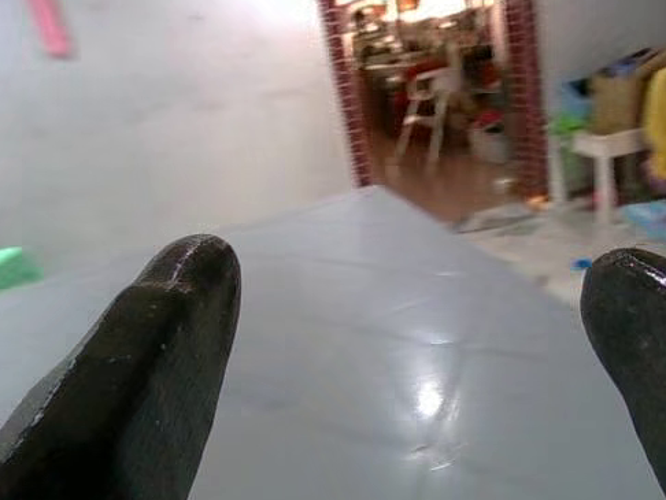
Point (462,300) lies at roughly 482 millimeters from the camera.
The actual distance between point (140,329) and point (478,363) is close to 353 millimeters.
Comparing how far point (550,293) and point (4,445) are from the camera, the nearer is point (4,445).
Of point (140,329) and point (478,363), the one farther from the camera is point (478,363).
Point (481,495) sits 285 millimeters from the camera.
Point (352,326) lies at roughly 484 millimeters from the camera.
